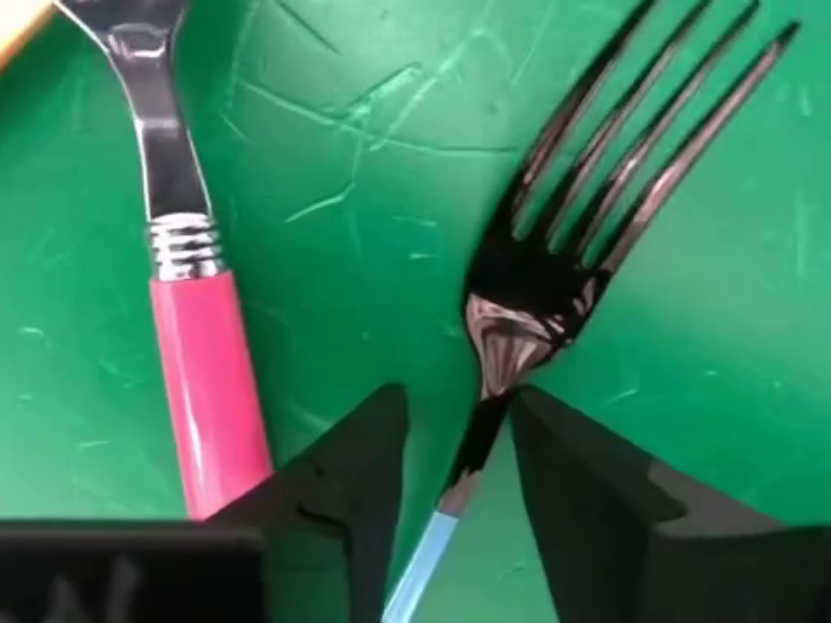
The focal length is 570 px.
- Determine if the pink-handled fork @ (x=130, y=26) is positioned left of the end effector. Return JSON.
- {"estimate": true}
